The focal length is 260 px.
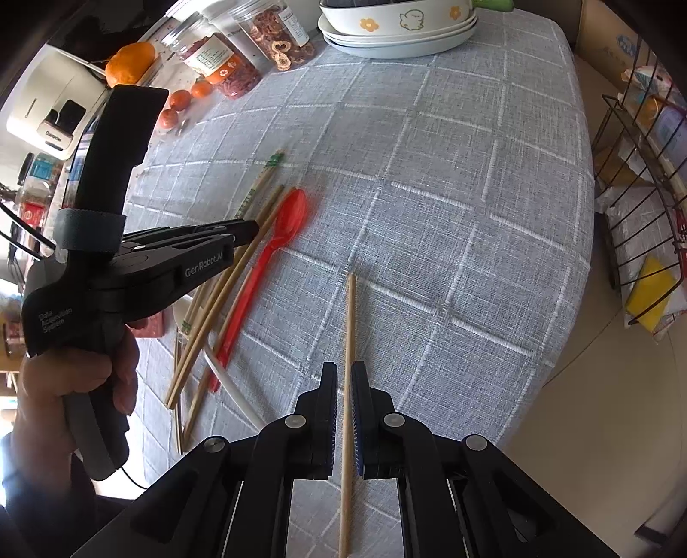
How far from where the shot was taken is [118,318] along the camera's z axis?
77mm

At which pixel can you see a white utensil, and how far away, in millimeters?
[234, 396], 195 millimeters

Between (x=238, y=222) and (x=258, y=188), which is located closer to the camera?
(x=238, y=222)

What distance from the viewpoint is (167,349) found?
0.245 metres

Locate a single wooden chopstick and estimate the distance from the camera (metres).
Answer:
(350,326), 0.171 metres

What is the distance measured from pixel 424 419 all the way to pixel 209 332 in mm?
180

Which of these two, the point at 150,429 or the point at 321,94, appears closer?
the point at 321,94

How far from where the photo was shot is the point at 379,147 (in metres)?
0.177

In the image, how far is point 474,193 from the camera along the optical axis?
5.93 inches

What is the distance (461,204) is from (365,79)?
0.539ft

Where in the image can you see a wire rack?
(644, 171)

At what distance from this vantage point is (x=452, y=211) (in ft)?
0.511

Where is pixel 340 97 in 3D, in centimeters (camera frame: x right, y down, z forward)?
(-0.5, -19.3, 19.4)

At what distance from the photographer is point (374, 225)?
0.174m

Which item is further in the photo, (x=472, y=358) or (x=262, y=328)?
(x=262, y=328)

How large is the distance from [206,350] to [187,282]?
0.129 meters

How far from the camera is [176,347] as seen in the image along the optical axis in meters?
0.228

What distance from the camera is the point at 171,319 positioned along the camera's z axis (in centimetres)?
24.5

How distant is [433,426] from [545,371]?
0.080 m

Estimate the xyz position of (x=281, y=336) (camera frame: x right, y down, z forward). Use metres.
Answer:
(-0.047, 0.025, 0.192)
